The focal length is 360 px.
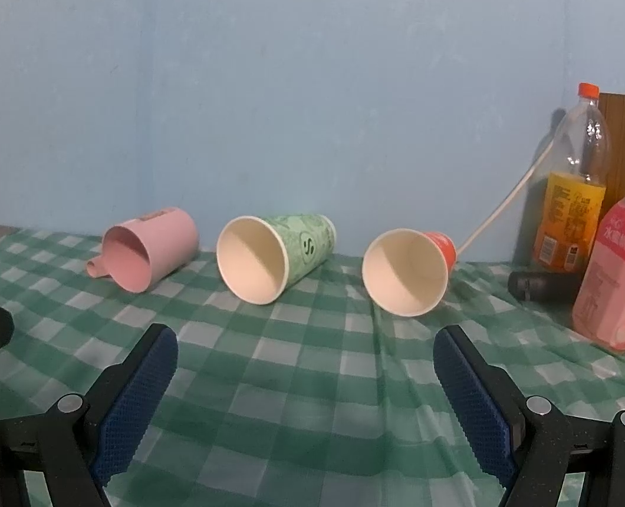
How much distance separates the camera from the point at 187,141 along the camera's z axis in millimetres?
416

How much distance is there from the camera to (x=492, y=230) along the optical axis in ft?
1.491

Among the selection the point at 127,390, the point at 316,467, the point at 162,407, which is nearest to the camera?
the point at 127,390

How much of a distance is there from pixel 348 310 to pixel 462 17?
372 mm

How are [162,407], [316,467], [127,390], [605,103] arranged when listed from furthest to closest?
[605,103], [162,407], [316,467], [127,390]

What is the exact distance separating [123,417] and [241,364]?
0.200 meters

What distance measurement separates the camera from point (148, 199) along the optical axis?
1.459ft

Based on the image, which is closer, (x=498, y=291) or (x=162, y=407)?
(x=162, y=407)

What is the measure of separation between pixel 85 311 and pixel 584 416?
1.446 ft

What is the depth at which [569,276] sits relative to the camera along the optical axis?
1.187ft

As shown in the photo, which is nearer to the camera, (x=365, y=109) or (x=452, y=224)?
(x=365, y=109)

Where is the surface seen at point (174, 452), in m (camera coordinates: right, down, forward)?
(-0.081, 0.119, 0.182)

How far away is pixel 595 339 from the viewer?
27.0cm

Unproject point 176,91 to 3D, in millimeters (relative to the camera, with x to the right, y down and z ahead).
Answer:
(-166, -197, 391)

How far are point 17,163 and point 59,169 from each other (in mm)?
98

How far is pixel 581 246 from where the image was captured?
36.3 centimetres

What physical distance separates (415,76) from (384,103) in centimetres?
5.3

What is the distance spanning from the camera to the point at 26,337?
0.243m

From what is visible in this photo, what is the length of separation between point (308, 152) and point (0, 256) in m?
0.446

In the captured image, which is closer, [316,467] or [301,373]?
[316,467]

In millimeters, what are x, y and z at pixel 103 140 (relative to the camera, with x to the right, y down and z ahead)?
(-281, -149, 413)

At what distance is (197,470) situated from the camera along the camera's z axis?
0.173 meters

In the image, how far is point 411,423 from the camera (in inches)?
8.54
